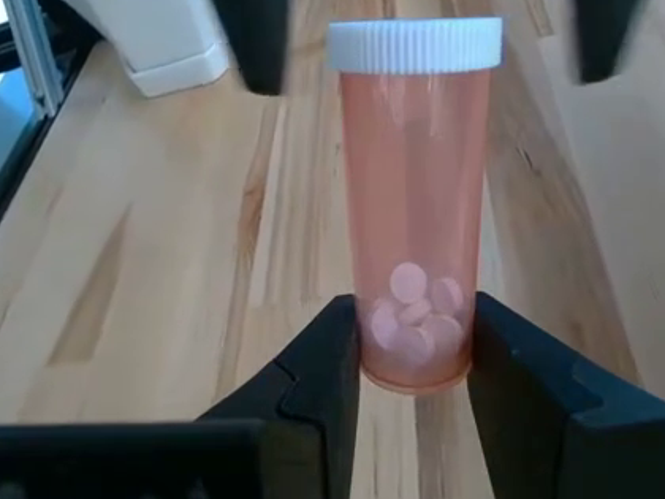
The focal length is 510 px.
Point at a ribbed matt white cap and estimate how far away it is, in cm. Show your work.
Position in the image: (414, 45)
Edges: (328, 46), (502, 46)
Apparent size = 502 - 328 = 174 px
Real size ~ 2.7 cm
Distance from the camera = focal length * real size / apparent size = 510 * 2.7 / 174 = 7.9 cm
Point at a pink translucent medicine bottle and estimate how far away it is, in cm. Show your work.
Position in the image: (414, 201)
Edges: (416, 19), (416, 393)
Apparent size = 393 - 19 = 374 px
Real size ~ 6.2 cm
Distance from the camera = focal length * real size / apparent size = 510 * 6.2 / 374 = 8.5 cm
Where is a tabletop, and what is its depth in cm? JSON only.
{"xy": [133, 259], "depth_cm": 32.0}
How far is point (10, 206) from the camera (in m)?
0.397
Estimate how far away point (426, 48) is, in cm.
7.2
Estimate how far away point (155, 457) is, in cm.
3.5
